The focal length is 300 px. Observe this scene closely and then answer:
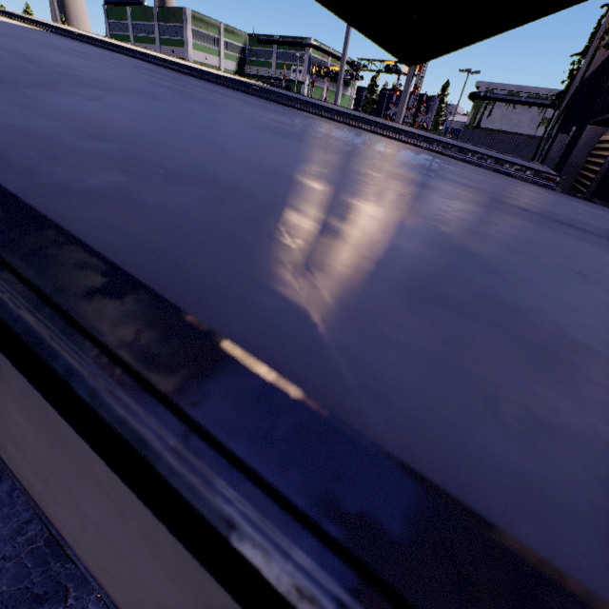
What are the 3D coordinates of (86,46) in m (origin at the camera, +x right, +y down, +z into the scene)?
(-2.40, -2.84, 3.35)

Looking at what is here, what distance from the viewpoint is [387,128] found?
14.9 feet

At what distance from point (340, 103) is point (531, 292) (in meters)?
92.4

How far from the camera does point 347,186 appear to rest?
0.80 m

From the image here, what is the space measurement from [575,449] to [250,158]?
32.8 inches

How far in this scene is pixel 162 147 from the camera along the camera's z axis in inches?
27.1

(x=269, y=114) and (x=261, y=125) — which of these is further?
(x=269, y=114)

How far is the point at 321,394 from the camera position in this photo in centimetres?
23

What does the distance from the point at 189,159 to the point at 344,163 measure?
1.94 feet

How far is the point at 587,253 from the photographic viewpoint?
798 millimetres

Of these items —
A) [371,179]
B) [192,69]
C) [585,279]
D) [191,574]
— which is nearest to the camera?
[191,574]

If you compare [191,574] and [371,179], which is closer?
[191,574]

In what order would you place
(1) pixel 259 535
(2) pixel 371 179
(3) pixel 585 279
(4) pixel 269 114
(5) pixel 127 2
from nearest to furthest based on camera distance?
(1) pixel 259 535, (3) pixel 585 279, (2) pixel 371 179, (4) pixel 269 114, (5) pixel 127 2

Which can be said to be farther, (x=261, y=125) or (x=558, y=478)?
(x=261, y=125)

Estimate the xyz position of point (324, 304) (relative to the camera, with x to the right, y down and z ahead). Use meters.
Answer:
(0.02, 0.00, 0.33)

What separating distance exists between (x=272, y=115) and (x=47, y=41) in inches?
94.0

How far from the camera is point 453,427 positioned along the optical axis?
0.23m

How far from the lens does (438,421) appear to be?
0.24m

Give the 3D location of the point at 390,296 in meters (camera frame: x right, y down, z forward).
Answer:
(0.11, -0.01, 0.38)

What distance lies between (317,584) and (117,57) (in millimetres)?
4225

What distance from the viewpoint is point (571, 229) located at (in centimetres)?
102

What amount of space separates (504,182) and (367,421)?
2.07 m

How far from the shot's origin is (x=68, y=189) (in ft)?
1.35
